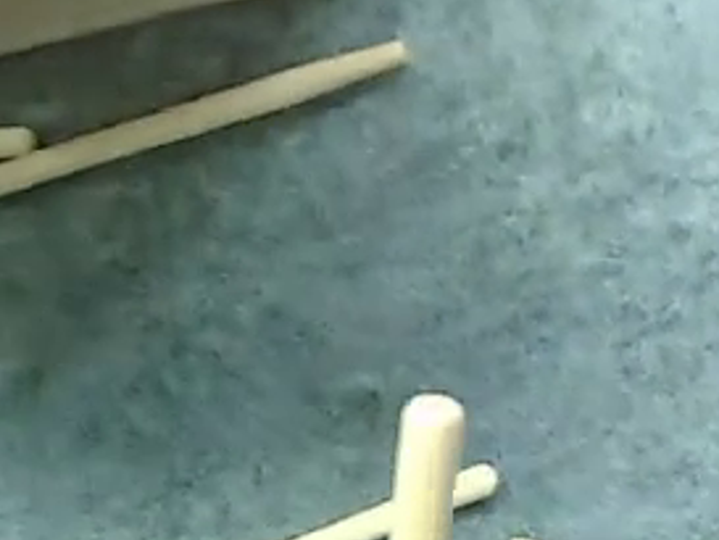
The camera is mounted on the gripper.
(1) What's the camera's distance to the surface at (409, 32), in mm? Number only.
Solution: 212
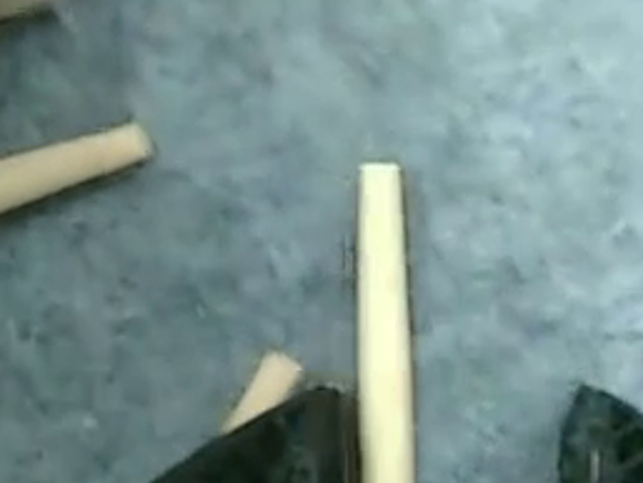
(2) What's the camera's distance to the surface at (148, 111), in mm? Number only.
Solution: 122
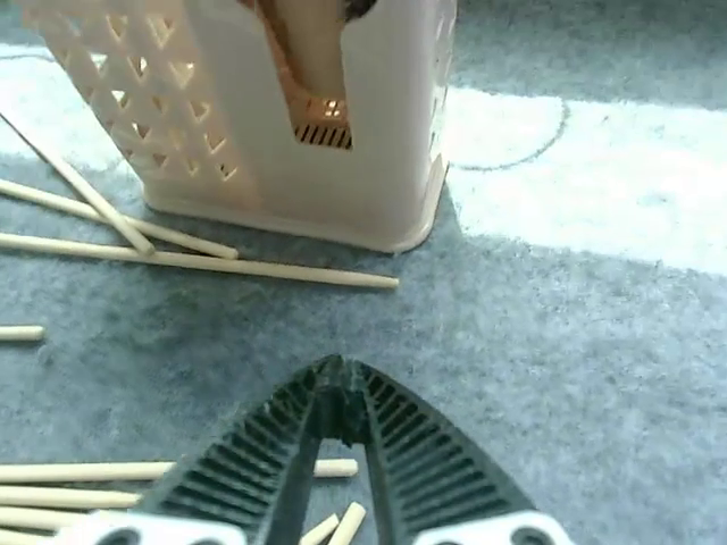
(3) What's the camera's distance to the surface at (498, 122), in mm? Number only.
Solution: 266
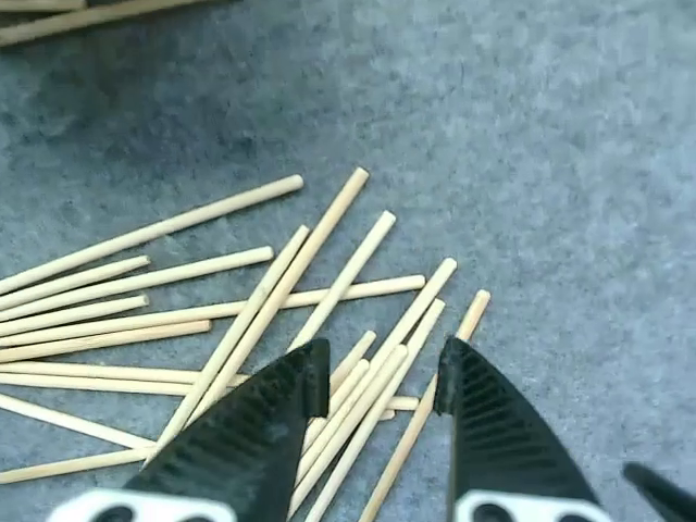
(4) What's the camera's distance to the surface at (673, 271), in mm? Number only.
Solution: 190
